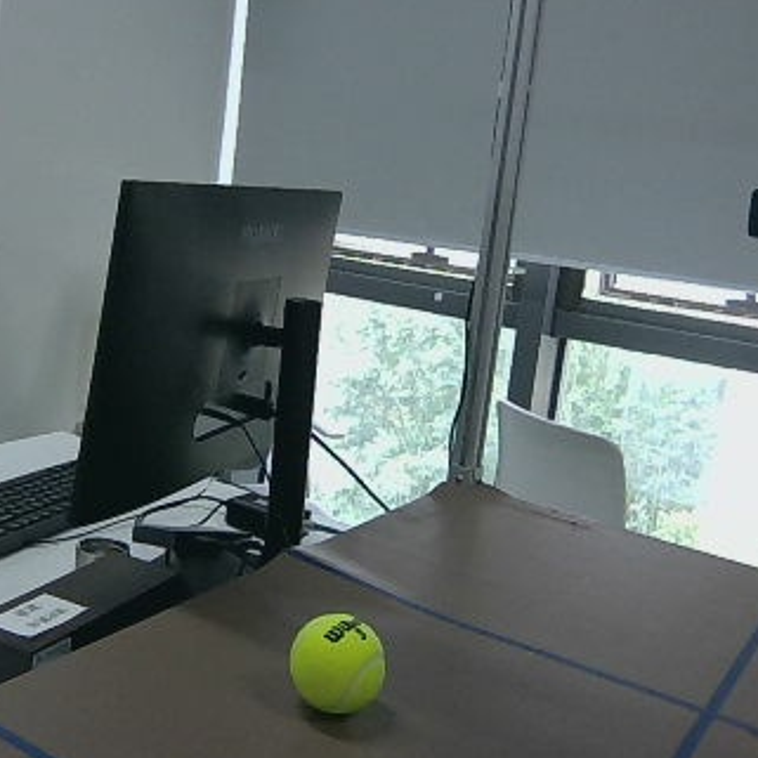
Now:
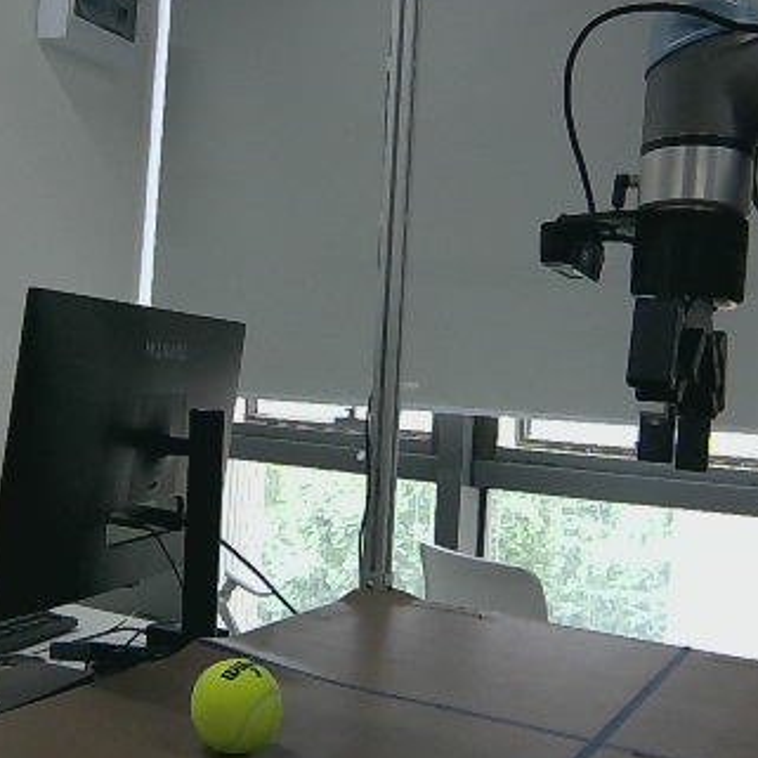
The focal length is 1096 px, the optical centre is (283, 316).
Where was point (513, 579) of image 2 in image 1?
[590, 448]
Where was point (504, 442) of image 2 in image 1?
[588, 293]
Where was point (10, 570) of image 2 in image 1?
[99, 476]
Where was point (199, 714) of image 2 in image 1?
[299, 672]
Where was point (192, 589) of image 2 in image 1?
[282, 492]
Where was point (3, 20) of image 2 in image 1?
out of view
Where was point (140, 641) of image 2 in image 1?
[220, 518]
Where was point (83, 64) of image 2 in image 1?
out of view
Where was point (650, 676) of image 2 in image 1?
out of view
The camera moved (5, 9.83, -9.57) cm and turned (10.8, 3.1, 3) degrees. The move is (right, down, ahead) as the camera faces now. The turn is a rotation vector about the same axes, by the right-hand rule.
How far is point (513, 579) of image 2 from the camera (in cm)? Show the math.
Match in image 1: (590, 448)
Lens distortion: small
Corrected for the turn = (590, 448) rotated by (-10.8, -3.1, -3) degrees = (550, 646)
Disparity in y = 646 − 579 = 67 px
Pixels from centre = 646 − 316 = 330 px
Depth = (focal length × move down − pixels from centre × move ahead) / disparity = (1096 × 9.83 − 330 × (-9.57)) / 67 = (10773.68 − (-3158.1)) / 67 = 13931.78 / 67 = 207.9 cm
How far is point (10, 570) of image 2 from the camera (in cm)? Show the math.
Match in image 1: (99, 476)
Lens distortion: small
Corrected for the turn = (99, 476) rotated by (-10.8, -3.1, -3) degrees = (42, 710)
Disparity in y = 710 − 570 = 140 px
Pixels from centre = 710 − 316 = 394 px
Depth = (focal length × move down − pixels from centre × move ahead) / disparity = (1096 × 9.83 − 394 × (-9.57)) / 140 = (10773.68 − (-3770.58)) / 140 = 14544.26 / 140 = 103.9 cm
